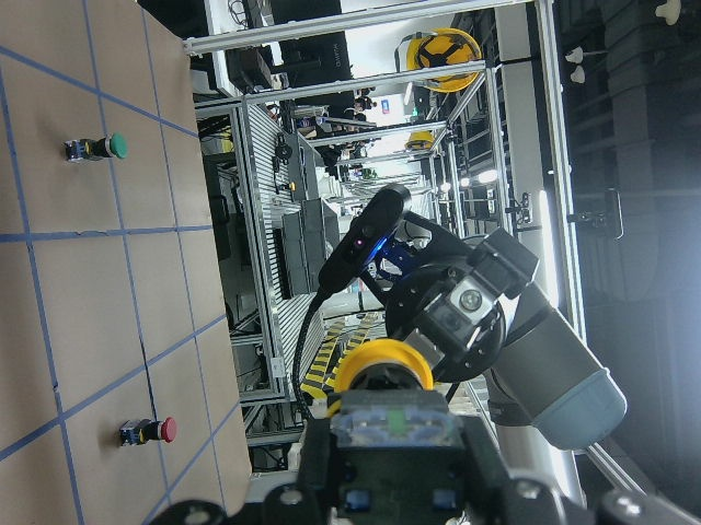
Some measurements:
Query: Could you estimate how far the surface at x=191, y=296 is from the camera? [m] Leave out the unit.
Result: 1.145
Query: Given 3 meters, is the surface at x=186, y=136 nearer the camera than that?
Result: yes
Query: Give me the depth of the surface at x=435, y=415. [m] Leave out the unit.
Result: 0.140
Query: Which of these is closer to the viewer: the surface at x=18, y=220 or the surface at x=505, y=279?
Result: surface at x=505, y=279
Query: What's the z-distance of the surface at x=81, y=20 from the camera? [m] Leave out the unit.
Result: 0.831
Query: depth from camera for the surface at x=156, y=179
[m] Leave out the unit.
Result: 1.036
Query: Estimate, in the real 3D scene, the distance from the surface at x=18, y=220 to the surface at x=81, y=20. [m] Leave out the unit.
Result: 0.403
